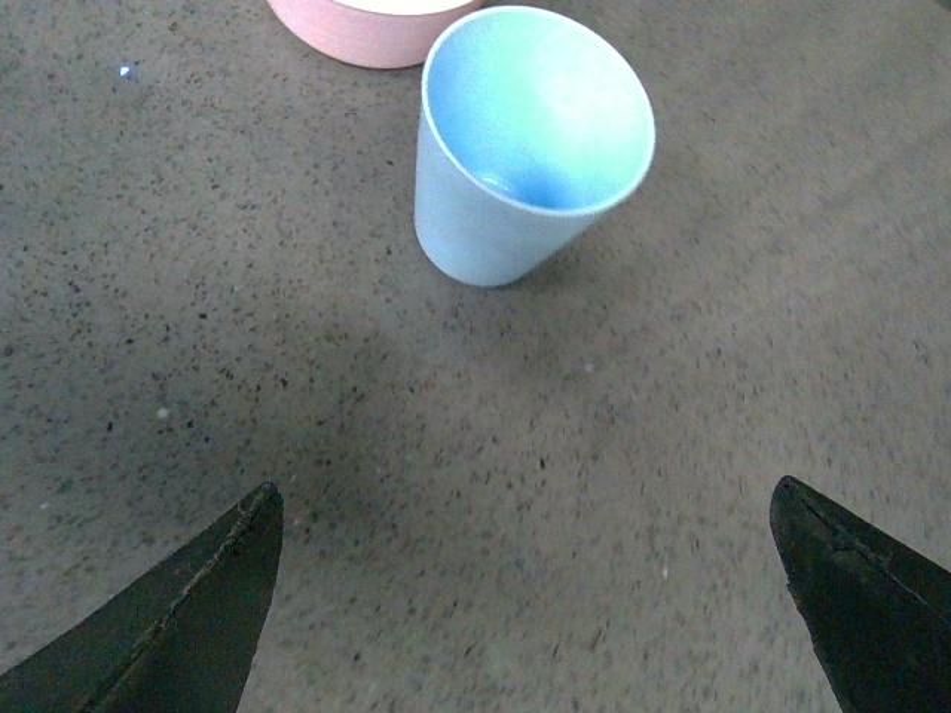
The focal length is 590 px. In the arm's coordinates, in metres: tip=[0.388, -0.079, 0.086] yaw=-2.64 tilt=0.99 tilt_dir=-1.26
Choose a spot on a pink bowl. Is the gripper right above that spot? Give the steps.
Pink bowl: pixel (367, 33)
Going straight down, the gripper lands at: (390, 570)
Offset right in the picture ≈ -0.035 m
Offset up in the picture ≈ 0.205 m
Picture right, in the arm's axes = (cos(yaw), sin(yaw)) = (cos(-2.64), sin(-2.64)) = (-0.877, -0.481)
Picture up, in the arm's axes = (-sin(yaw), cos(yaw)) = (0.481, -0.877)
Move = offset right × picture right + offset up × picture up = -0.035 × (-0.877, -0.481) + 0.205 × (0.481, -0.877) = (0.129, -0.163) m
Goal = tip + move = (0.388, -0.079) + (0.129, -0.163) = (0.517, -0.242) m
Distance to move = √(0.129² + (-0.163)²) = 0.208 m
Lined up (within 0.02 m)? 0.208 ≥ 0.02, so no
